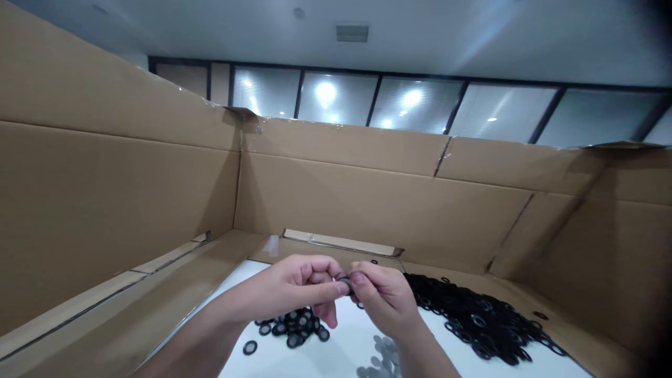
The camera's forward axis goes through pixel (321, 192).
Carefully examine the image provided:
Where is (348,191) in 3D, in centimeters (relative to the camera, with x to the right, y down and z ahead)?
(10.3, -0.4, 63.4)

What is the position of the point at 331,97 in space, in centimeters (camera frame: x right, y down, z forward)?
(19.1, -227.9, 299.0)

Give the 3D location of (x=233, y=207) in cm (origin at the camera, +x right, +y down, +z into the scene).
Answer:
(-38.0, 8.5, 72.0)

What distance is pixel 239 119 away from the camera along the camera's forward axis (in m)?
0.610

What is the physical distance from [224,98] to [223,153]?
2700mm

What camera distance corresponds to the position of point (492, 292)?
1.779 ft

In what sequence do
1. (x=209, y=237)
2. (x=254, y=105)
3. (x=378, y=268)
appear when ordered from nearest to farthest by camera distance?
(x=378, y=268)
(x=209, y=237)
(x=254, y=105)

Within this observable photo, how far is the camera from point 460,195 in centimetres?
58.6

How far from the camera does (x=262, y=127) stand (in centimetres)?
61.6

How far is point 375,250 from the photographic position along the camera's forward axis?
733mm

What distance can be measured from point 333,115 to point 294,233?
171.90 inches

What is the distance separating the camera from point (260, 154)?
2.102ft

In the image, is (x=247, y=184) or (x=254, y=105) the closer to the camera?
(x=247, y=184)

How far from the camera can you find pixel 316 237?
772mm

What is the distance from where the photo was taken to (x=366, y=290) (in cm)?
16.1

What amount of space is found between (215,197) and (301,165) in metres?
0.350

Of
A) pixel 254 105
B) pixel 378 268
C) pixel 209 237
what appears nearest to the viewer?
pixel 378 268

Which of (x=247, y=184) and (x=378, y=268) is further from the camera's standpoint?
(x=247, y=184)

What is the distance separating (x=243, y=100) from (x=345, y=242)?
10.563 feet

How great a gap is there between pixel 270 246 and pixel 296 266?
1.722 ft

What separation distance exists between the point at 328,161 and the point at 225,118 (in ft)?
1.291

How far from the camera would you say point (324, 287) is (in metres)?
0.166
